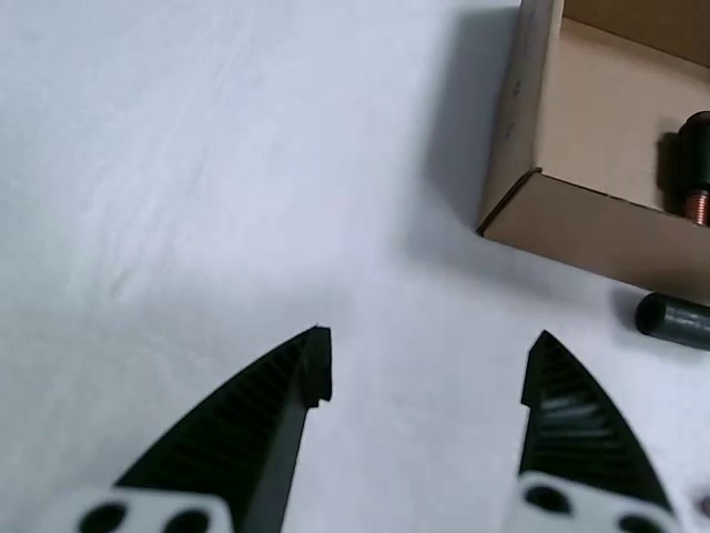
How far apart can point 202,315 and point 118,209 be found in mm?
58

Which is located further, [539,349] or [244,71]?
[244,71]

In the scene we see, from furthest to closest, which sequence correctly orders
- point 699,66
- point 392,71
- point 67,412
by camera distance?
point 699,66, point 392,71, point 67,412

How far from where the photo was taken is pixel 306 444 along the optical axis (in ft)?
0.57

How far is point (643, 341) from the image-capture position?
215mm

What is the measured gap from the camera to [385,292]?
20.6 centimetres

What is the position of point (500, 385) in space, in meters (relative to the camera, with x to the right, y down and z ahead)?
(0.057, 0.047, 0.196)

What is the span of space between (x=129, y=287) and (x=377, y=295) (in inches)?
3.77

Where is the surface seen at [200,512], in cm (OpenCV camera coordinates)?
(-2.3, 3.6, 7.4)

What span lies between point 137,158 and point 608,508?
0.21 metres

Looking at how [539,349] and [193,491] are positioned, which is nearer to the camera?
[193,491]

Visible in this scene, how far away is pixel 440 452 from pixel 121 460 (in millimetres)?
109

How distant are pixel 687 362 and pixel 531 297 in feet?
0.23

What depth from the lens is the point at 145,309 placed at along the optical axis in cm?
18.7

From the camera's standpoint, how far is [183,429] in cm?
9.4

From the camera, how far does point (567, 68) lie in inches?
11.07

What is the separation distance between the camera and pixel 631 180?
25.2 centimetres

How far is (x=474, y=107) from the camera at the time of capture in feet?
0.86

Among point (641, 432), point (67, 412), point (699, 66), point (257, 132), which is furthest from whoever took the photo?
point (699, 66)

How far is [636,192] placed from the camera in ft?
0.82

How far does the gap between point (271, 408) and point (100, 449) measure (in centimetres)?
9.6

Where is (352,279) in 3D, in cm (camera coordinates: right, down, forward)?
(-0.1, 0.5, 20.6)

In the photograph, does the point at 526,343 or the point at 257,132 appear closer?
the point at 526,343
